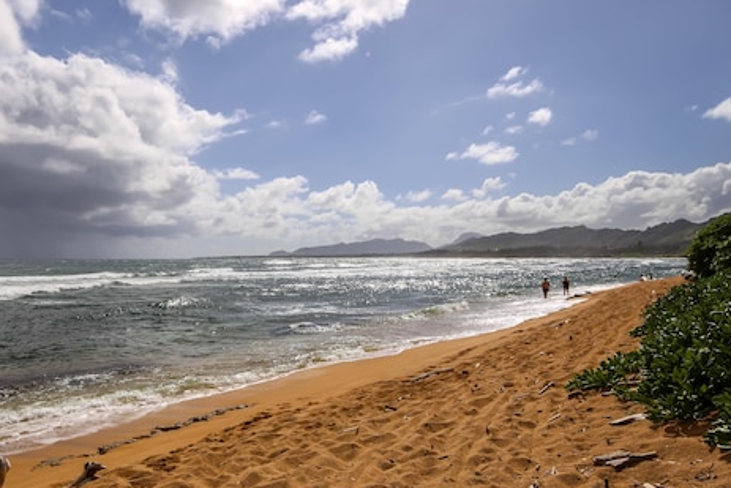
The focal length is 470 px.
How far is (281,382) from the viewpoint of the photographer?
10.0 metres

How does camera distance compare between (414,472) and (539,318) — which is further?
(539,318)

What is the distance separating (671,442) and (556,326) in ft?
29.2

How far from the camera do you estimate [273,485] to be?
4.32 metres

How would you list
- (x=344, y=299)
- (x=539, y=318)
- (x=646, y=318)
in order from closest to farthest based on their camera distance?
(x=646, y=318)
(x=539, y=318)
(x=344, y=299)

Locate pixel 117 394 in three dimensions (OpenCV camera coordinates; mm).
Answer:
(-5131, 3106, 9124)

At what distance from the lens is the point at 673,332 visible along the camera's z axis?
5878 millimetres

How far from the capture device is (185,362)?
12.1 meters

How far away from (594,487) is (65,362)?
12.7 meters

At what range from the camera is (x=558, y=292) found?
109 feet

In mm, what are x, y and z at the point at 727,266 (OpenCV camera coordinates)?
(9442, 618, 13239)

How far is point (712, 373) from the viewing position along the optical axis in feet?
14.4

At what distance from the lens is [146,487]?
4.51 m

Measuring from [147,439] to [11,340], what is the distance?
1134 cm

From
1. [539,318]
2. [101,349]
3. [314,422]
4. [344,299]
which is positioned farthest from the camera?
[344,299]

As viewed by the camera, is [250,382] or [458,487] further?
[250,382]

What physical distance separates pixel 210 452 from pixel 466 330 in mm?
13040

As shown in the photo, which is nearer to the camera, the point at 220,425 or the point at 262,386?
the point at 220,425

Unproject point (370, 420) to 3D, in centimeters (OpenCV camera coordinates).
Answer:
(4, 238, 622)

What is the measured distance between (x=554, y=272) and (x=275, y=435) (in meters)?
63.7

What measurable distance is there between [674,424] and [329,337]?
12.7 meters

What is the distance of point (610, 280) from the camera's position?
153 feet

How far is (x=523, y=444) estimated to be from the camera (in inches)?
186
